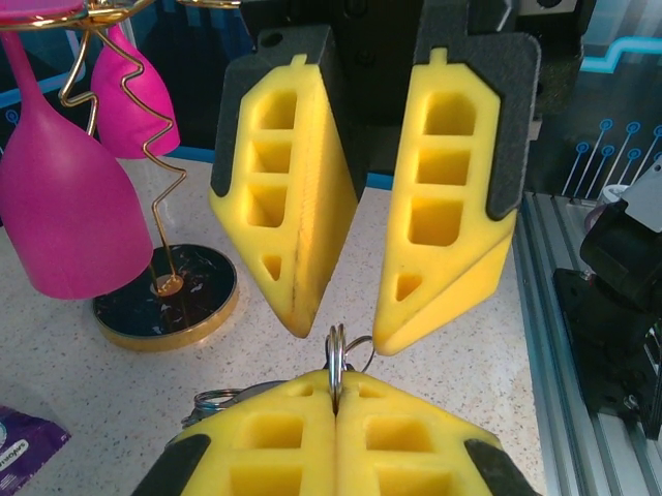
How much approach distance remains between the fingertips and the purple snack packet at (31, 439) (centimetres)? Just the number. 14.0
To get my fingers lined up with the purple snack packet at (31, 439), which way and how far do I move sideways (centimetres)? 24.1 left
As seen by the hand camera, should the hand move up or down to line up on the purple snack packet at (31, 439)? down
